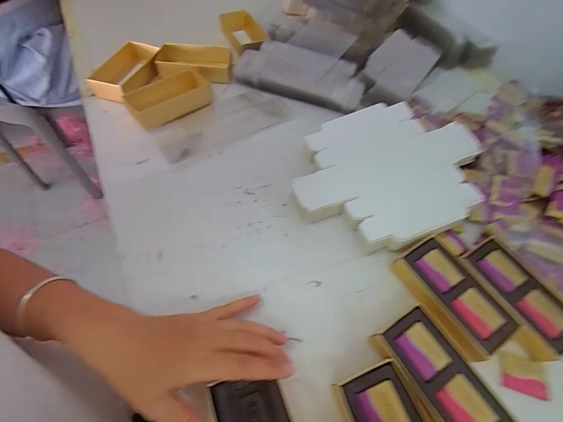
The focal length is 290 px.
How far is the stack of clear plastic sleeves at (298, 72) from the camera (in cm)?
47.8
